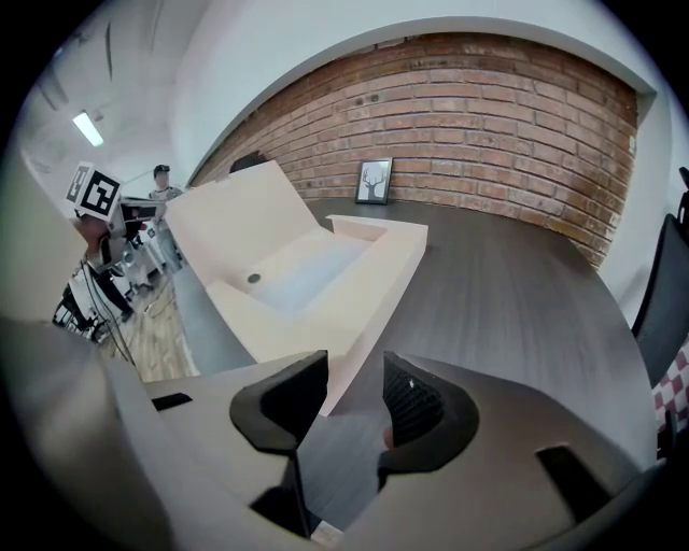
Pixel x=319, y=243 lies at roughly 0.384m from the camera.
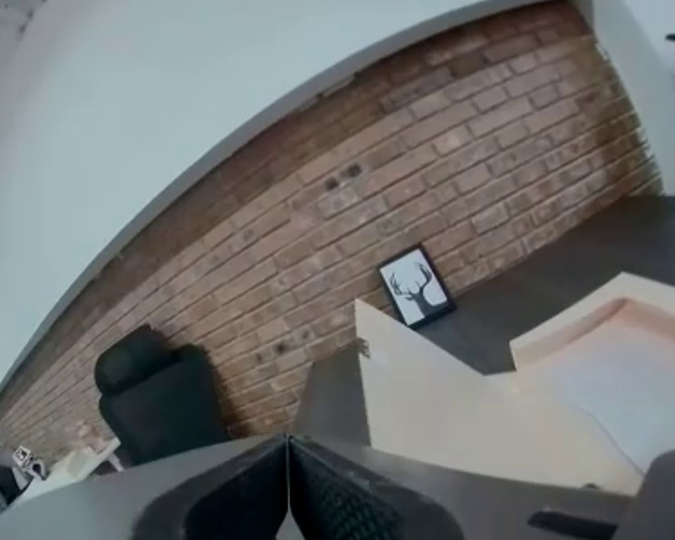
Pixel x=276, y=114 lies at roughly 0.653m from the camera.
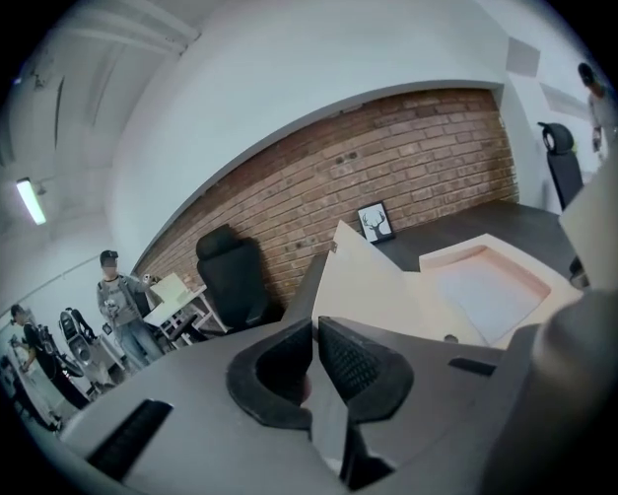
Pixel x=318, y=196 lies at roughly 0.750m from the camera.
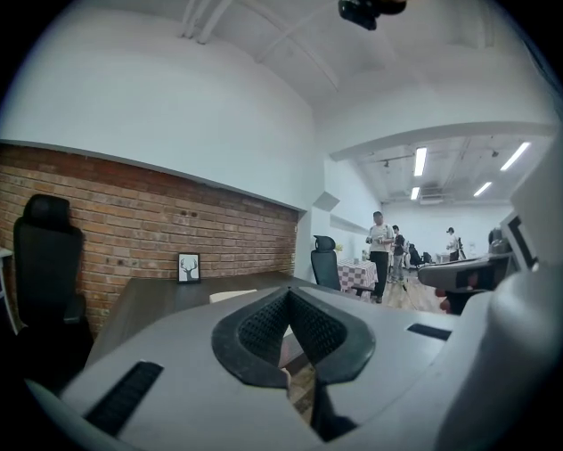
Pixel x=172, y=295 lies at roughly 0.520m from the camera.
